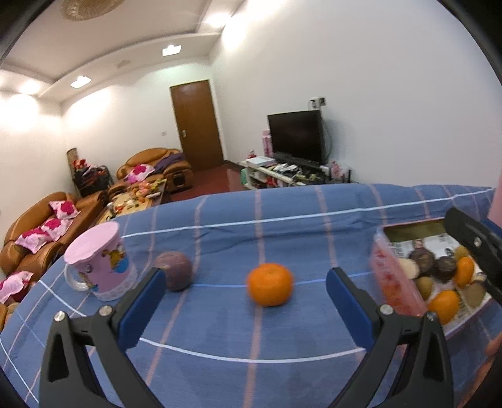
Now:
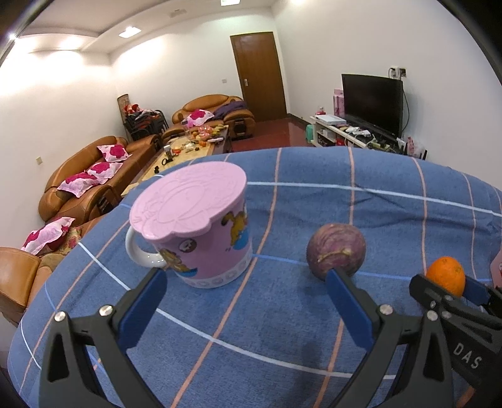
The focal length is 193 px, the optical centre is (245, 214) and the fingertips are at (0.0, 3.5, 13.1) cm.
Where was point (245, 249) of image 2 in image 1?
[125, 273]
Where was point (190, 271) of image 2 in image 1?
[94, 286]
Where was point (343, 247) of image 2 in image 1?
[163, 265]
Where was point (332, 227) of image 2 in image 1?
[163, 255]
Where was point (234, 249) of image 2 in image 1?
[116, 272]
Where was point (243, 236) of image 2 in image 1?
[121, 265]
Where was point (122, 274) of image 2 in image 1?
[66, 298]
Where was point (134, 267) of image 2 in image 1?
[73, 293]
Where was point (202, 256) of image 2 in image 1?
[98, 276]
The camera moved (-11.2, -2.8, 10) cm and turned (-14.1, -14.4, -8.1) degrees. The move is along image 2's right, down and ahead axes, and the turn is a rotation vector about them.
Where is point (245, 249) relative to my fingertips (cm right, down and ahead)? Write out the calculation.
Match in image 1: (125, 273)
Lens distortion: too large to triangulate
Depth: about 16.7 cm
Right of the camera = (x - centre x) * depth / focal length = (245 - 245) * 16.7 / 193 = 0.0 cm
Down from the camera = (y - centre y) * depth / focal length = (249 - 214) * 16.7 / 193 = 3.0 cm
Offset = (right, down, depth) - fingertips = (0.0, 3.0, 16.7) - (0.0, 3.5, 13.1) = (0.0, -0.5, 3.6) cm
Is that point where the fingertips would close? no
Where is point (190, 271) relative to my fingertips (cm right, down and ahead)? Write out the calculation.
Match in image 1: (94, 286)
Lens distortion: too large to triangulate
Depth: about 14.7 cm
Right of the camera: about -4.5 cm
Down from the camera: about 4.6 cm
Offset = (right, down, depth) - fingertips = (-4.5, 4.6, 14.7) - (0.0, 3.5, 13.1) = (-4.5, 1.1, 1.6) cm
Is that point where the fingertips would close? maybe
